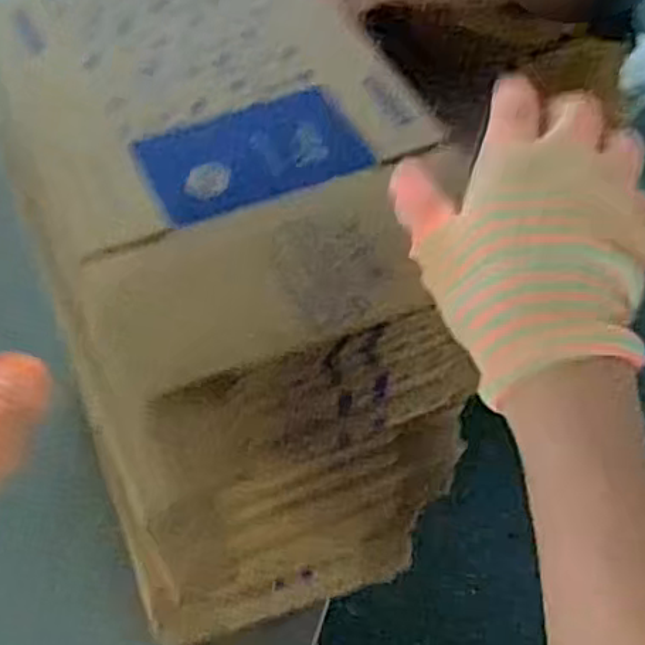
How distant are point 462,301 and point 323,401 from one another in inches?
4.11

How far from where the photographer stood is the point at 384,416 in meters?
0.45

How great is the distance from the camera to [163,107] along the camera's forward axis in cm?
46.4

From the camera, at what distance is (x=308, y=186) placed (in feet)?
1.43

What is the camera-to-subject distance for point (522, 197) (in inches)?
13.66

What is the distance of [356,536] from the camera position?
1.936ft

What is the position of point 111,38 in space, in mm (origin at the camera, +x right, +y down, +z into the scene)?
(-127, -168, 491)

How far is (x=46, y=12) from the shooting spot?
1.636 ft

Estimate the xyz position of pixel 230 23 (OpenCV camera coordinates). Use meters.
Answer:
(-0.058, -0.180, 0.512)

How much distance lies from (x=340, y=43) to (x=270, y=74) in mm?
50

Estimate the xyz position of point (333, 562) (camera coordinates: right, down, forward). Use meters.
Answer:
(0.008, 0.182, 0.610)

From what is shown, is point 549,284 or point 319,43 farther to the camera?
point 319,43

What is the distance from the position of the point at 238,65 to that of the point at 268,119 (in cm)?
5.0

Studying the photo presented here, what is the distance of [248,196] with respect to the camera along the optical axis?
16.97 inches

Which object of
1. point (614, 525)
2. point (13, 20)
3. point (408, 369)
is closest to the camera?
point (614, 525)

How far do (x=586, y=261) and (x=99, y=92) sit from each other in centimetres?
28.2

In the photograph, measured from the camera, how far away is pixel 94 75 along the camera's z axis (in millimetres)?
471

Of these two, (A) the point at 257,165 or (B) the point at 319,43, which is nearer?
(A) the point at 257,165

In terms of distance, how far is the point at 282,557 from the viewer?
572mm

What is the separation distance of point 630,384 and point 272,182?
203 millimetres

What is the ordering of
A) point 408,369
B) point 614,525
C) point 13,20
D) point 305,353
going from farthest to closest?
point 13,20 → point 408,369 → point 305,353 → point 614,525

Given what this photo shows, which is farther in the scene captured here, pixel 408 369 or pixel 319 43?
pixel 319 43

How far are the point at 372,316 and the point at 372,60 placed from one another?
180mm
